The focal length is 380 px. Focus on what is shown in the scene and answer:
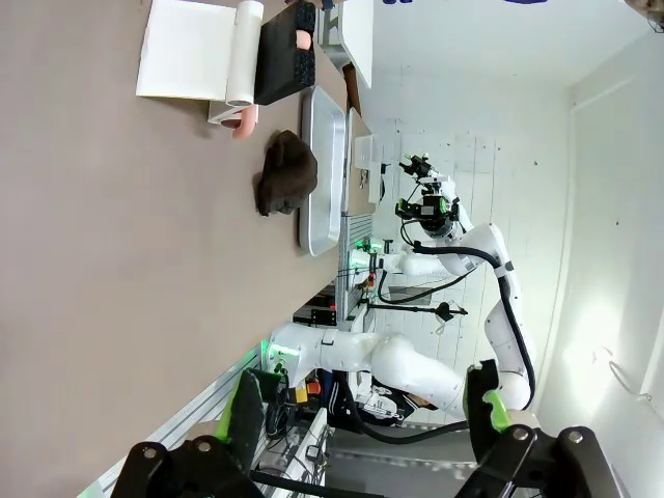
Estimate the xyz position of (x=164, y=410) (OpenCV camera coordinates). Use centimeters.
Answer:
(-18.4, 17.2, 36.4)

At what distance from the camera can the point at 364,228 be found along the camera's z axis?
108.32 inches

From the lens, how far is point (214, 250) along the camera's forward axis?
456 mm

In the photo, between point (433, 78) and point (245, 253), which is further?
point (433, 78)

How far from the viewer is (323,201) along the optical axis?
3.011ft

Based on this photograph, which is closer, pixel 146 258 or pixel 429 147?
pixel 146 258

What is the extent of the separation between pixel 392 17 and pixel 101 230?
3.204m

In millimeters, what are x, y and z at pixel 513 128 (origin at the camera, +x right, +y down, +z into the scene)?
(1848, -1289, 3378)

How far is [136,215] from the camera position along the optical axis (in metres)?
0.312

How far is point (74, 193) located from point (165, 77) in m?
0.135

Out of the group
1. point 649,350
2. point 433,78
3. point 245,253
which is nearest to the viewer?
point 245,253

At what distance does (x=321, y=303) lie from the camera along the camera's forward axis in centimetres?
219.0

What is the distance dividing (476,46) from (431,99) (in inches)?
32.97

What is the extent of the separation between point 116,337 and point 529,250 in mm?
3845

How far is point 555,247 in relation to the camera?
3351mm

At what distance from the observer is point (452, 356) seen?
3812mm

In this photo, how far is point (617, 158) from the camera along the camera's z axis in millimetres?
2315
